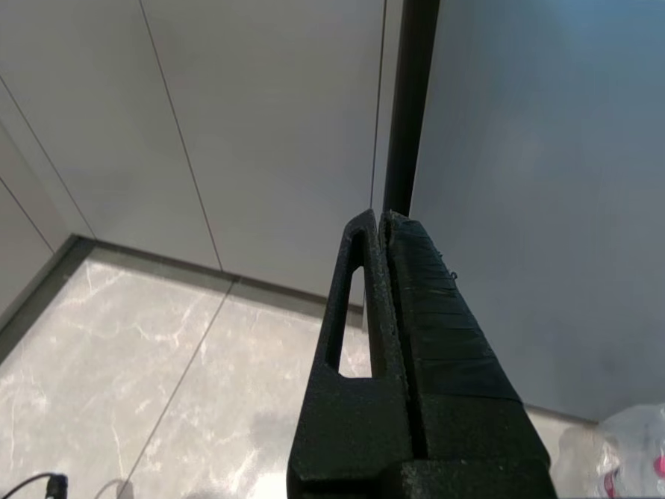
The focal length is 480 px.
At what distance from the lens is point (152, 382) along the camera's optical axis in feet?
3.075

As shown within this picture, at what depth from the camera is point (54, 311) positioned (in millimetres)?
1029

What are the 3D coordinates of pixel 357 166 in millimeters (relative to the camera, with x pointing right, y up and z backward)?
(36, 118, -687)

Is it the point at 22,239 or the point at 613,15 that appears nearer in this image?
the point at 613,15

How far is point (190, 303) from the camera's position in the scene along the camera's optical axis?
1037mm

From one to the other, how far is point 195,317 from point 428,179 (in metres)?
0.640

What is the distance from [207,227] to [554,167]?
2.000 feet

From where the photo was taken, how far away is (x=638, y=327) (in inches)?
25.48

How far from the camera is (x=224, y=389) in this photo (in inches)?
36.49

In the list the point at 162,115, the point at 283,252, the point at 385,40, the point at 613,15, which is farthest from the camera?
the point at 283,252

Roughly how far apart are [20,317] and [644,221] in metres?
1.096

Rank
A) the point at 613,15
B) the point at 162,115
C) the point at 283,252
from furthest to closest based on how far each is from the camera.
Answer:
the point at 283,252 > the point at 162,115 > the point at 613,15

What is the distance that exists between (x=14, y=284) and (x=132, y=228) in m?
0.248

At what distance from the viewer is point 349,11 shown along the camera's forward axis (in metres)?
0.518

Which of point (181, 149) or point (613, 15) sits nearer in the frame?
point (613, 15)

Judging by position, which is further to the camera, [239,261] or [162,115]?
[239,261]

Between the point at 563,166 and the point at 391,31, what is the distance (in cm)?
23.4

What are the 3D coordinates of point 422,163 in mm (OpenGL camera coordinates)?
(103, 99, -553)

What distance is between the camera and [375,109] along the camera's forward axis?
0.610 metres

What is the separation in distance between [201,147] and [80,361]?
52.7 centimetres

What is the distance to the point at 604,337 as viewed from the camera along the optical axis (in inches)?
27.03

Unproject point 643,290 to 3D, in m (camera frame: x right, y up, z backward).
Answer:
(0.392, -0.052, -0.595)

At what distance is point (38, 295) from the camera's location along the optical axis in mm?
1026
